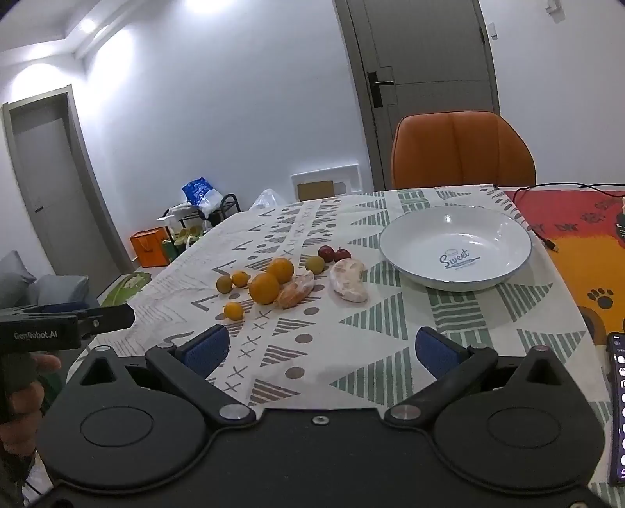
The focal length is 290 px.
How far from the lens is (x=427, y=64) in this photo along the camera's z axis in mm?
1376

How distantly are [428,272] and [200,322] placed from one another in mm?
311

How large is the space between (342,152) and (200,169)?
3.617 ft

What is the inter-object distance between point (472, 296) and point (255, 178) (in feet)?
6.308

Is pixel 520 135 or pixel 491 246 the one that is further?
pixel 520 135

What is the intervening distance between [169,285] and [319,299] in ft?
0.981

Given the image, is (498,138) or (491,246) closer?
(491,246)

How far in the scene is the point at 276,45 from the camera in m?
1.487

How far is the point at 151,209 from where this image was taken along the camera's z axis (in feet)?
7.631

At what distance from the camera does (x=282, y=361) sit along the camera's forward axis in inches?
11.17

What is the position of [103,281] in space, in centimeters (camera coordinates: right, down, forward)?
(-212.0, 23.0, 226.4)

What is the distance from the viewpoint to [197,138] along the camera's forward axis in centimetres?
192.2

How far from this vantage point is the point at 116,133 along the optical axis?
6.544ft

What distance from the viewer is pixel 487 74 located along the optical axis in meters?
1.304

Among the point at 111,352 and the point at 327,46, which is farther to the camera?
the point at 327,46

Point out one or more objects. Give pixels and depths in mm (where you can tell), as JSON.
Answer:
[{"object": "phone", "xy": [617, 410]}, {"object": "peeled pale segment", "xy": [349, 280], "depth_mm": 362}, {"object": "orange mat", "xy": [586, 235]}, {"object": "empty white bowl", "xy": [402, 235], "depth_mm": 414}]

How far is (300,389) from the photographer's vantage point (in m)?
0.248

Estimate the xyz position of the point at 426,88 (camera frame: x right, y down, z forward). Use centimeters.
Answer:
(63.5, -102.4, 145.8)
